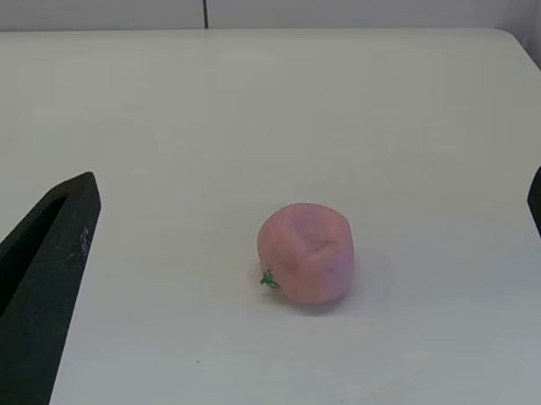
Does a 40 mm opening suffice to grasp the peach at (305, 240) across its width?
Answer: No
